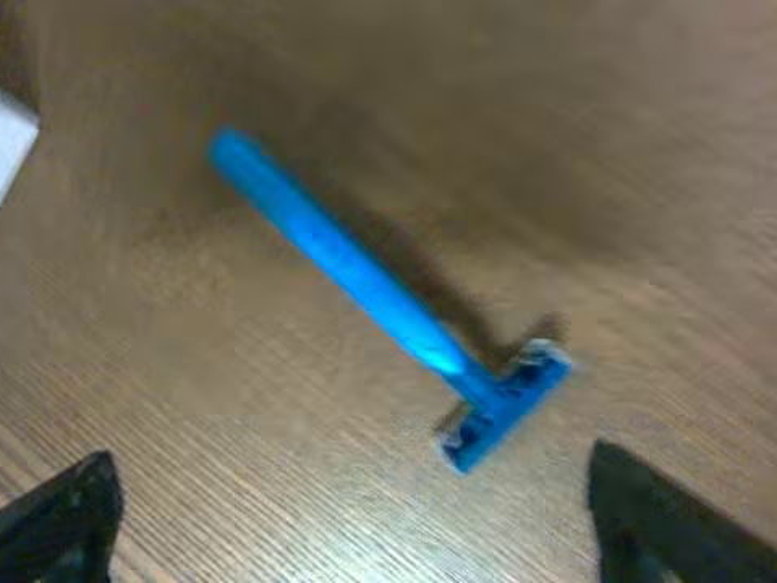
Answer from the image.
Query: Distance between end-effector fingertips and the blue razor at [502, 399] (cm)?
Result: 6.2
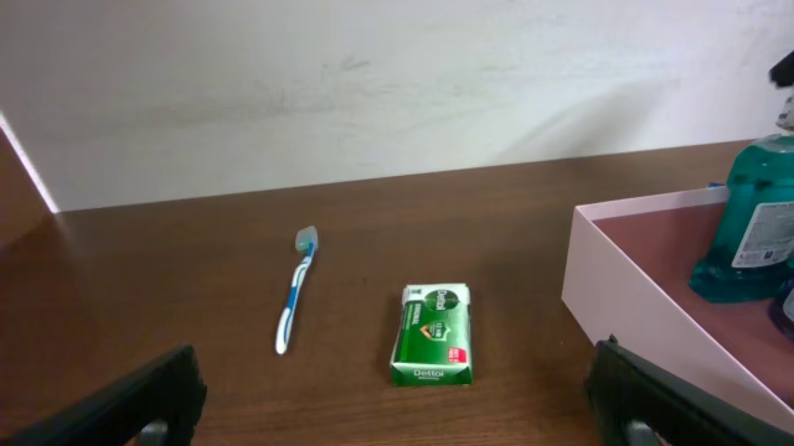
Query: Distance between end-effector fingertips and the toothbrush (cm)?
Result: 38.4
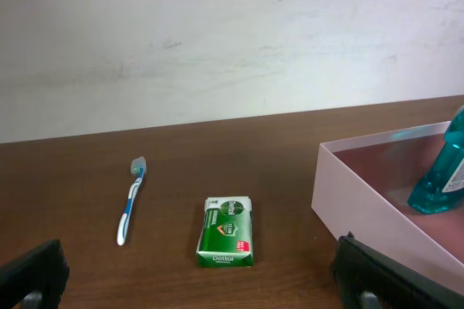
Query: Distance between end-effector fingertips and the toothbrush (cm)?
Result: 38.4
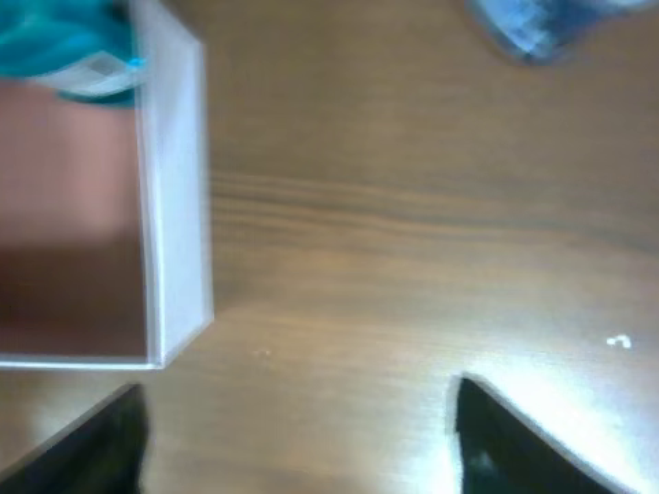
Query: Distance between end-effector fingertips and the teal mouthwash bottle at [55, 43] (cm)?
Result: 17.6
